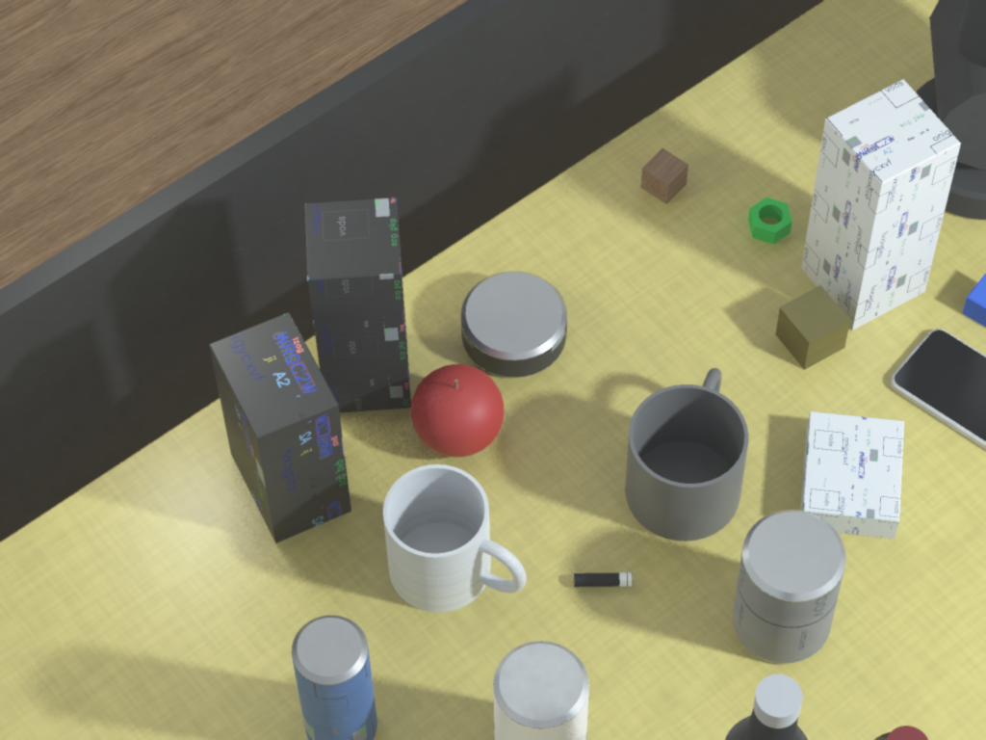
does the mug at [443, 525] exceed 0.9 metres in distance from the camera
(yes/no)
Yes
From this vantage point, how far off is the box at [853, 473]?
About 1.90 metres
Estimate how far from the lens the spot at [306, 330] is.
About 2.18 metres
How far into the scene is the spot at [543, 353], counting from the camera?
About 1.96 metres
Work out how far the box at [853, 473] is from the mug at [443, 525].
About 0.32 metres
